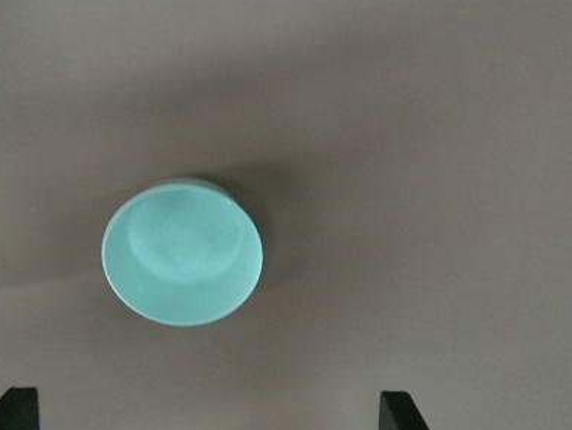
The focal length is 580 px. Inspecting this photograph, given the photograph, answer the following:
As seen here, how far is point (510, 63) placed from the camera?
1.440 ft

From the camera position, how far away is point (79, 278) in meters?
0.482

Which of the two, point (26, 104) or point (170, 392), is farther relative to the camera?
point (170, 392)

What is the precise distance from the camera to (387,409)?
144 mm

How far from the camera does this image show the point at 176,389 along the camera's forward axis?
545mm

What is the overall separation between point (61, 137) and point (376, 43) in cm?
24.6

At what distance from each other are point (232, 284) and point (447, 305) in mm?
202

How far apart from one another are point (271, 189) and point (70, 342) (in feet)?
0.754

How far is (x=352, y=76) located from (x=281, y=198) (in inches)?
4.40

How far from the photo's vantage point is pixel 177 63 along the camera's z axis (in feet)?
1.346

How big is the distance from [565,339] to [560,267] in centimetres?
8.5

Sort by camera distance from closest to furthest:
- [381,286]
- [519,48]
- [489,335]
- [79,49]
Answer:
1. [79,49]
2. [519,48]
3. [381,286]
4. [489,335]

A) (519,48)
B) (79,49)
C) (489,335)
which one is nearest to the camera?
(79,49)

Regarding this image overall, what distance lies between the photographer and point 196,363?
535 millimetres

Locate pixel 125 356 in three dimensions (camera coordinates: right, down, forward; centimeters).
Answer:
(-14.6, 12.8, 52.2)

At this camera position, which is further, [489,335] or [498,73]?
[489,335]

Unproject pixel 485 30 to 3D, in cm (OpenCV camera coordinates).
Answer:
(14.6, -13.6, 42.5)

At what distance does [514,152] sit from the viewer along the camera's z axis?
1.552ft

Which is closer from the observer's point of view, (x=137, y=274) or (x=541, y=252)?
(x=137, y=274)

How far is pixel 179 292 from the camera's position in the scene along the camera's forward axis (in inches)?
18.92

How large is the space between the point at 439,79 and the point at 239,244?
0.666 ft

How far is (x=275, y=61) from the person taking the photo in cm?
41.8

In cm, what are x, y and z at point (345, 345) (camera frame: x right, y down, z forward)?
(5.4, 12.0, 54.3)
